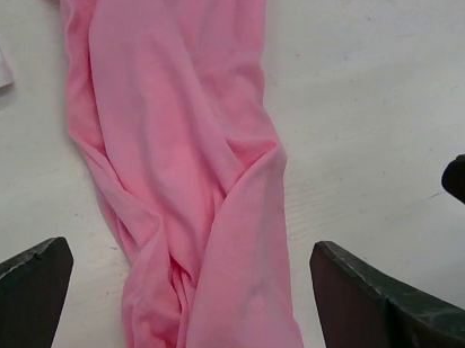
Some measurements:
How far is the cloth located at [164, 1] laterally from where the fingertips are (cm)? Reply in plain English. The lateral move that lines the hand up with the cloth located at [164, 1] is 2.3 centimetres left.
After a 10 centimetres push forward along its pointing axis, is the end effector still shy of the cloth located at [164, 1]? yes
